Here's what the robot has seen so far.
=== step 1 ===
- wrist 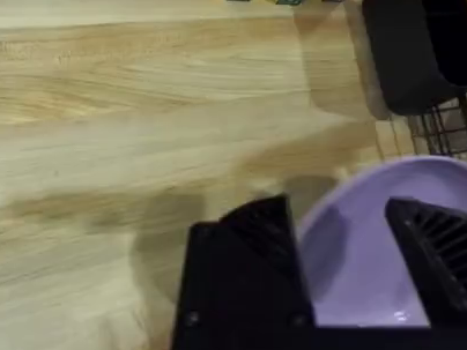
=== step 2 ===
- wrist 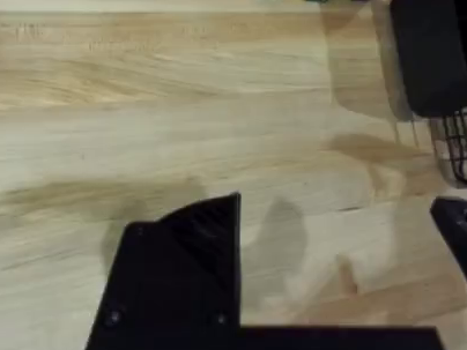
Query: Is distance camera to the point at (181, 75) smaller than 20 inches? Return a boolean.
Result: true
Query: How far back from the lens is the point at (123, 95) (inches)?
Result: 16.1
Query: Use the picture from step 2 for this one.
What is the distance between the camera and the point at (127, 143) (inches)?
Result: 15.8
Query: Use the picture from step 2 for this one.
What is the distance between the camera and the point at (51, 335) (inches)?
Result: 14.0
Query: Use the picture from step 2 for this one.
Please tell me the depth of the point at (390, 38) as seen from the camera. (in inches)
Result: 20.2
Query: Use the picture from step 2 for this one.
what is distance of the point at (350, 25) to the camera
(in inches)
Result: 19.7
